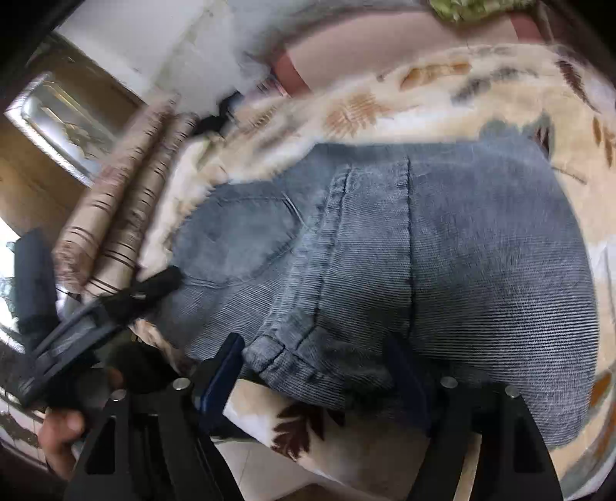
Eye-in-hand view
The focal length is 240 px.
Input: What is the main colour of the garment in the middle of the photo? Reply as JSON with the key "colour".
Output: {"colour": "grey"}
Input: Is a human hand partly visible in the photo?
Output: Yes, at the lower left.
Input: Looking at this photo, what's the depth of the point seen at [385, 100]? (in meters)
Output: 0.204
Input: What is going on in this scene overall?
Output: A gripper with two dark jaws is positioned at a piece of grey denim-like clothing lying on a surface covered with leaf-patterned fabric. On the left, a hand and another dark device can be seen. Cushions or folded fabrics sit further back.
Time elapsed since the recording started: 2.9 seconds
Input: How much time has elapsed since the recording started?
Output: 2.9 seconds have elapsed since the recording started.
Input: point [355, 222] further than 0.3 m from cam
(yes/no)
Output: No.
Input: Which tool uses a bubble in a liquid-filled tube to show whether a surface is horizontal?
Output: A spirit level uses a bubble in a liquid-filled tube to show this.
